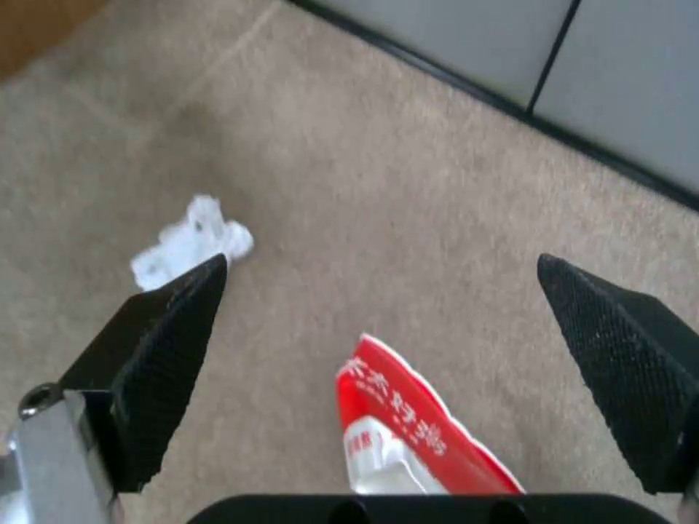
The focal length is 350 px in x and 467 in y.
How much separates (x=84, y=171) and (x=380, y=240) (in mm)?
318

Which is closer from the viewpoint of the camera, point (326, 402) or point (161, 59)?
point (326, 402)

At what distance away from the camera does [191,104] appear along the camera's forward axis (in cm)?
41.7

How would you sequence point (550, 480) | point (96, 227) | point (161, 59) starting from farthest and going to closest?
point (161, 59) → point (96, 227) → point (550, 480)

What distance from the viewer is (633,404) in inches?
3.12

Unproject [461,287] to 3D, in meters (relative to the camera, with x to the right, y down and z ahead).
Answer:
(0.109, 0.019, 0.345)

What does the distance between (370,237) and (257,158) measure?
14.5 centimetres

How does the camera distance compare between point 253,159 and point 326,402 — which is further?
point 253,159

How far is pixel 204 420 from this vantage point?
0.280m

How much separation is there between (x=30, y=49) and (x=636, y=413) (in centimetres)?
59.8

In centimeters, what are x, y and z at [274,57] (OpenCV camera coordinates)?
(-9.8, -19.8, 45.9)

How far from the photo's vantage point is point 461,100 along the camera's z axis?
1.464ft

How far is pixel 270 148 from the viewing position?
0.399 metres

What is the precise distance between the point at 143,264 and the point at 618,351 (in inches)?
13.79

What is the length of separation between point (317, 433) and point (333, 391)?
0.094ft

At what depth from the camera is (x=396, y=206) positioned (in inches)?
14.94

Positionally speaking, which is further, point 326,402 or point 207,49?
point 207,49

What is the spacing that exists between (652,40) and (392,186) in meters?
0.248

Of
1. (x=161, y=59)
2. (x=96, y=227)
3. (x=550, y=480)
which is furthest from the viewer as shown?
(x=161, y=59)

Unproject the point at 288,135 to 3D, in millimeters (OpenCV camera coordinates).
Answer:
(-70, -110, 410)

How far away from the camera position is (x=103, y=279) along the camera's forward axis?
32.7cm

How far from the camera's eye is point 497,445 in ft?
0.941

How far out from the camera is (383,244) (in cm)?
35.7
